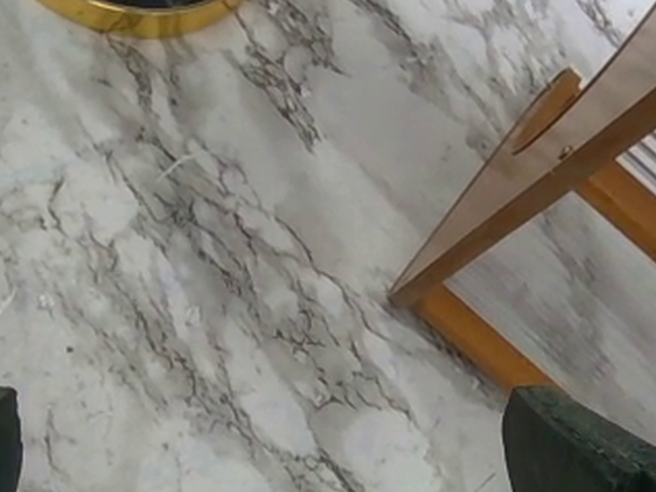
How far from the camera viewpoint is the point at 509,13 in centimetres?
54.4

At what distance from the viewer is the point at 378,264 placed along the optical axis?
1.441 feet

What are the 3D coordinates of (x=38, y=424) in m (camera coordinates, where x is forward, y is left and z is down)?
(0.349, 0.127, 0.078)

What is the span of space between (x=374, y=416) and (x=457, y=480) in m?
0.054

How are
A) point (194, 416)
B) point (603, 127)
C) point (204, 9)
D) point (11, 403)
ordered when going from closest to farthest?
1. point (11, 403)
2. point (603, 127)
3. point (194, 416)
4. point (204, 9)

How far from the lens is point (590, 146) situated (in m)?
0.278

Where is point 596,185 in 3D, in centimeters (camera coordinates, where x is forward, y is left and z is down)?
(29.2, -9.4, -2.1)

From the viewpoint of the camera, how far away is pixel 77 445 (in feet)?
1.154

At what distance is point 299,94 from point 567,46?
0.659 ft

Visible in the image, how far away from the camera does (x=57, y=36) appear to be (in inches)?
16.66

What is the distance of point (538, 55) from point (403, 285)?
21.7cm

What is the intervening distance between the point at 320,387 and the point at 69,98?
7.55 inches

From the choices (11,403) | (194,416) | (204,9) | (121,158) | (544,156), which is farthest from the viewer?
(204,9)

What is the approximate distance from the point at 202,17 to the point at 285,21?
0.054 metres

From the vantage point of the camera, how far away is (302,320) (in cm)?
41.1

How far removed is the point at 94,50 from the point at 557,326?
292 millimetres

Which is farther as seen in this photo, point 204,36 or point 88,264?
point 204,36

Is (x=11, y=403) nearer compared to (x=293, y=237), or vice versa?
(x=11, y=403)

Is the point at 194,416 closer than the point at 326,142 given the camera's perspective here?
Yes

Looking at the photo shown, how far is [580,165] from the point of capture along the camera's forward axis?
286mm

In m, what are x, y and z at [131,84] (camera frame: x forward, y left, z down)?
(0.428, 0.102, -0.084)

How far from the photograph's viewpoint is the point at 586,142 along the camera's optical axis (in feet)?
0.917

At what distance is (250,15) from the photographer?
1.544ft
